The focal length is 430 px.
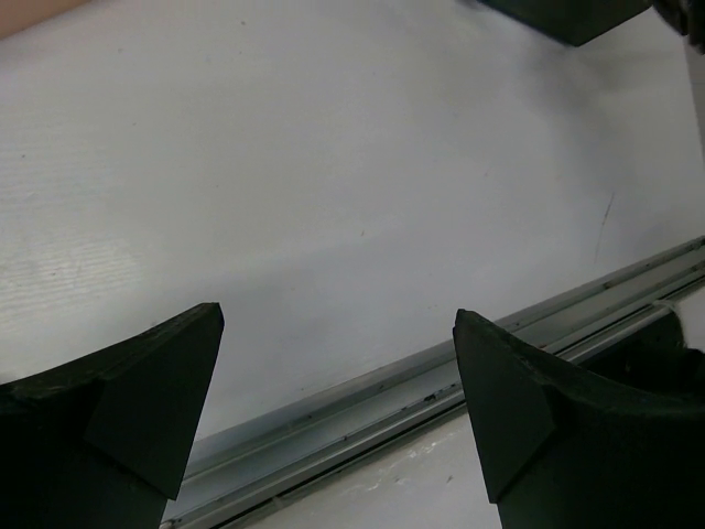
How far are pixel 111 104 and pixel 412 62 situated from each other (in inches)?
9.66

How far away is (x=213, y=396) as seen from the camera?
0.967ft

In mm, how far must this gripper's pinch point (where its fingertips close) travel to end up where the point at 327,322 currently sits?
187

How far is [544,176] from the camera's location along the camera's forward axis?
1.470 feet

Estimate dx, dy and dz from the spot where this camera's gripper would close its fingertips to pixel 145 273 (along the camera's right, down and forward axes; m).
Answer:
(-0.128, -0.013, 0.130)

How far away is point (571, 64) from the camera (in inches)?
18.70

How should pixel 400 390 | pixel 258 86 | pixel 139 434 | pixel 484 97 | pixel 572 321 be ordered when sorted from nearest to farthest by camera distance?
pixel 139 434 → pixel 258 86 → pixel 400 390 → pixel 484 97 → pixel 572 321

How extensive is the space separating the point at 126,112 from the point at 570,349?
461 mm

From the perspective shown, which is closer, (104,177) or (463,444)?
(104,177)

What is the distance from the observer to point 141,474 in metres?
0.097

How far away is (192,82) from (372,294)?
205 millimetres

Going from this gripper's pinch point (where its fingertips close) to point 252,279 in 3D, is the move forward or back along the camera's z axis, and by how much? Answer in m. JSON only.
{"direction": "forward", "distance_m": 0.161}

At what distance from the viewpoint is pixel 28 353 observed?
0.820ft

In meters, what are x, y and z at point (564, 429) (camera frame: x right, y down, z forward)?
(0.036, 0.027, 0.072)

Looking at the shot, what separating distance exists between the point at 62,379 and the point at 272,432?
10.09 inches

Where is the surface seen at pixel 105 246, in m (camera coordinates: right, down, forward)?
(-0.155, -0.014, 0.270)

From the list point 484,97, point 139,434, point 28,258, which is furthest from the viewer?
point 484,97

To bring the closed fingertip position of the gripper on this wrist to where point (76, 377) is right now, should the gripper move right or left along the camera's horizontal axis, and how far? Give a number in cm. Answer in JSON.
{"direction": "left", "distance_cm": 4.8}

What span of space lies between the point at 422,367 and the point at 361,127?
8.32 inches

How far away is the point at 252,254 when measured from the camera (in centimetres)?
31.1

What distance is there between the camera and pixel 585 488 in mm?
67

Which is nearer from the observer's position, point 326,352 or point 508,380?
point 508,380

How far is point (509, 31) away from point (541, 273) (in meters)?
0.249

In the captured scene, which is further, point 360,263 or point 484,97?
point 484,97

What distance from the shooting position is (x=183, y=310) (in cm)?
28.9

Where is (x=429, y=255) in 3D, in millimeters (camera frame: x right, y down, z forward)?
(67, -12, 379)

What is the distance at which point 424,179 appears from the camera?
14.98 inches
